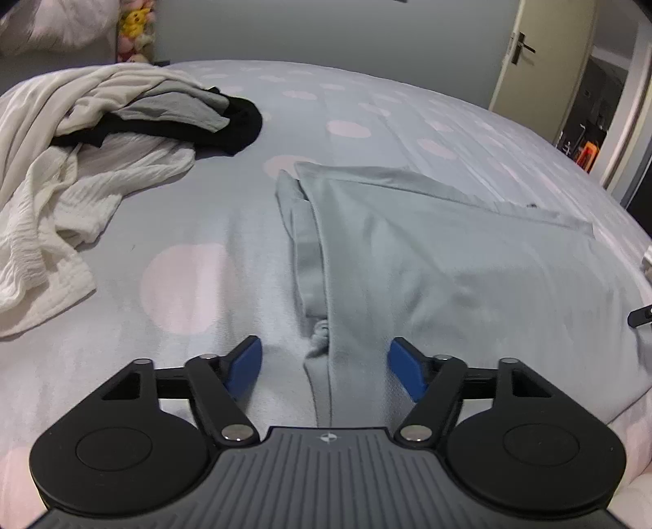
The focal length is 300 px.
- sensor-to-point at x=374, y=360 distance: 15.7cm.
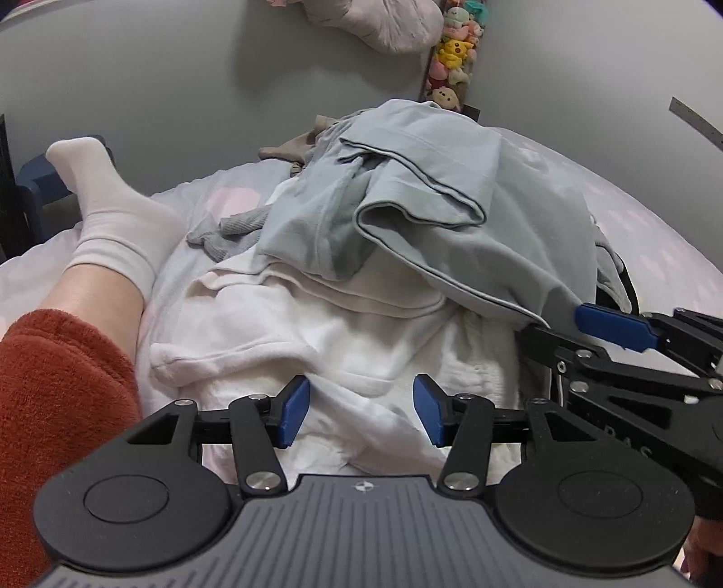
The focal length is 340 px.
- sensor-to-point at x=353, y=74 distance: 131.5cm.
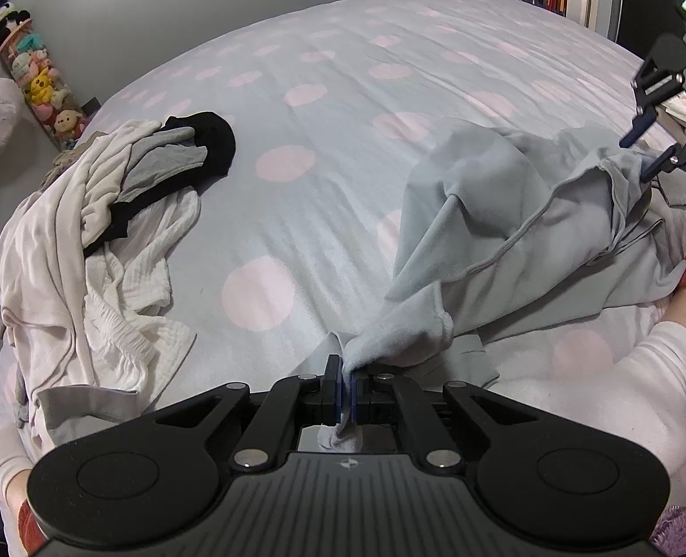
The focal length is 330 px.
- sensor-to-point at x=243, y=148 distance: 40.3cm.
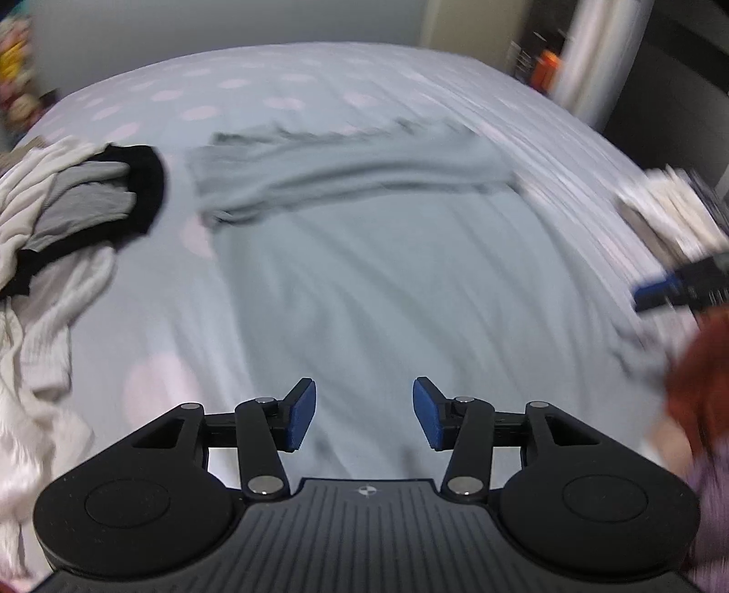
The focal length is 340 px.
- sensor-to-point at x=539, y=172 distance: 50.9cm.
